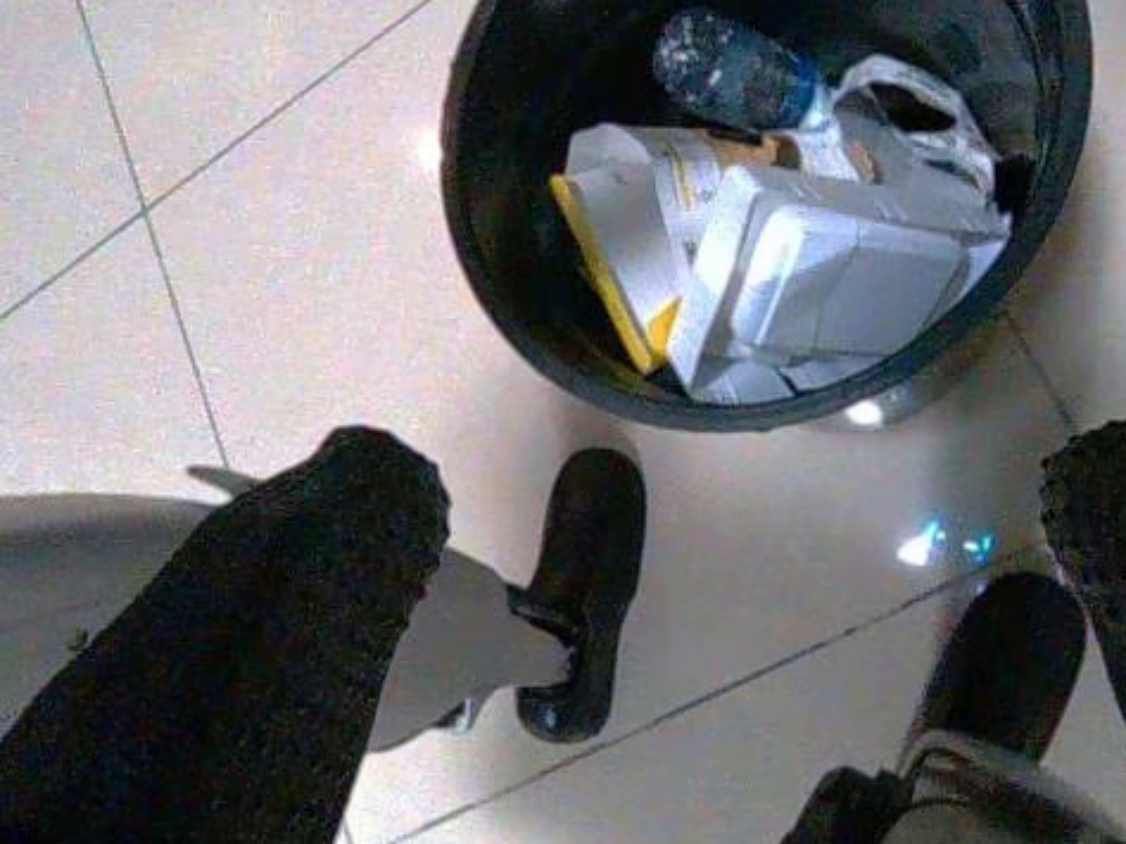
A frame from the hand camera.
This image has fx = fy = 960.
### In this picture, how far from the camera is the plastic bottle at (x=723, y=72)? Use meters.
about 0.448m

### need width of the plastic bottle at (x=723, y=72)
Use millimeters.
about 45mm

